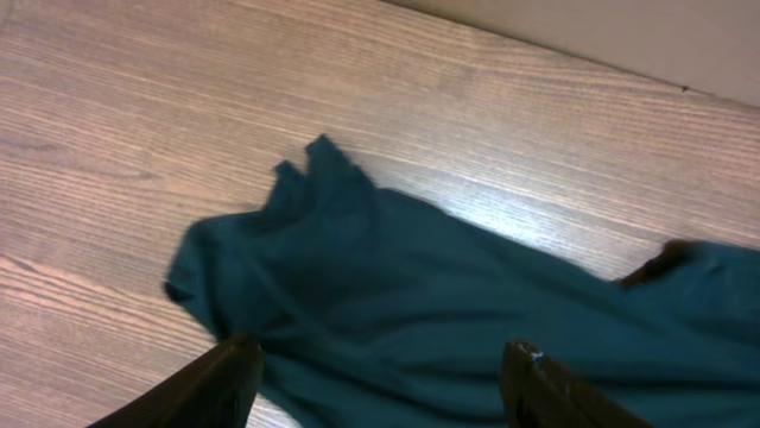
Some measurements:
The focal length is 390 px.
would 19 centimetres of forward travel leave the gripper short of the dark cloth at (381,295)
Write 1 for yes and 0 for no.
1
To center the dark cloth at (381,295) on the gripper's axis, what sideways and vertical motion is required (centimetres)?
Right by 0.1 centimetres; down by 17.1 centimetres.
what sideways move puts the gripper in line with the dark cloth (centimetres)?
Right by 0.1 centimetres.
